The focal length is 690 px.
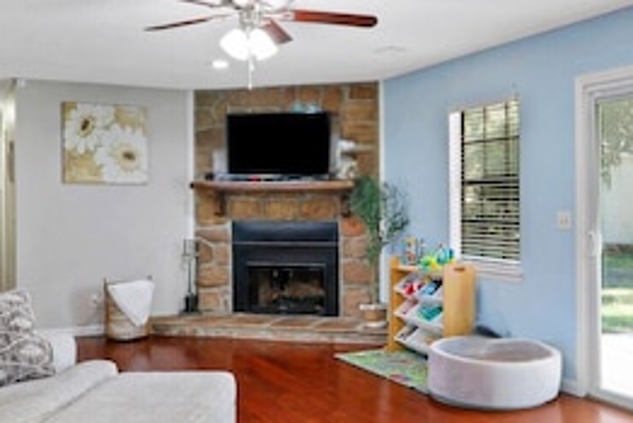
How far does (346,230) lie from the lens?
22.4 ft

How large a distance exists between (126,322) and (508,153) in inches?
150

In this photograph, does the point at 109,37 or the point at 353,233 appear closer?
the point at 109,37

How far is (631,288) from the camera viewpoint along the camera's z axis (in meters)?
4.01

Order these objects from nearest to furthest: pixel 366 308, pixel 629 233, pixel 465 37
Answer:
pixel 629 233, pixel 465 37, pixel 366 308

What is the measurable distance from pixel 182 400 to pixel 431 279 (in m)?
3.07

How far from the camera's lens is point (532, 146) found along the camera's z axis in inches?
187

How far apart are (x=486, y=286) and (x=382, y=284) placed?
162 cm

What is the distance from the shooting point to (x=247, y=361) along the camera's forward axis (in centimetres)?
564

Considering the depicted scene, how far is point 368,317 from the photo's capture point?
21.8 ft

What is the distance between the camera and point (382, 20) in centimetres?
438

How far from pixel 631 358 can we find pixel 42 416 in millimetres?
3218

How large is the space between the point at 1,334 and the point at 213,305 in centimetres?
396

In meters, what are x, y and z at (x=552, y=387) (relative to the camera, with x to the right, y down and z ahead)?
(1.49, 1.11, 4.19)

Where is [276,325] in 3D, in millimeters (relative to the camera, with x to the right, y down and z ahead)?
(-345, 1074, 6591)

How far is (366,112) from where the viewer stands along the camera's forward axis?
669 cm

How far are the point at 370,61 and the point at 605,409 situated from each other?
10.5 feet

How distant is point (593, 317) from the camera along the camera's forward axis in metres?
4.26

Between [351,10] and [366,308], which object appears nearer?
[351,10]

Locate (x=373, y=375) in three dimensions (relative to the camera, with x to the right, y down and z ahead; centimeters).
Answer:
(44, 121, 504)

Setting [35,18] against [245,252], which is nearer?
[35,18]

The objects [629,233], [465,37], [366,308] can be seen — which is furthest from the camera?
[366,308]

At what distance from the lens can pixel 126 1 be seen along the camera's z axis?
4.02 metres
